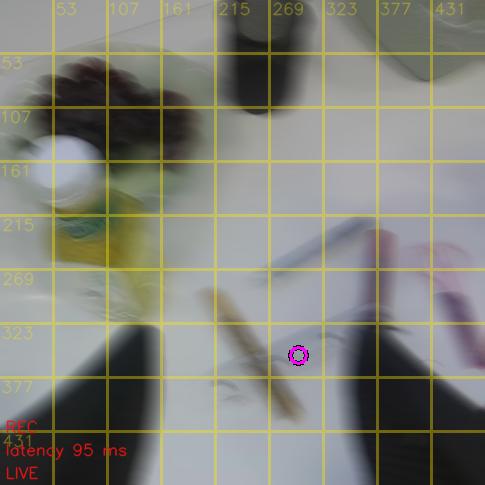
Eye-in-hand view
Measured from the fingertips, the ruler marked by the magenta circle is 33 centimeters away.
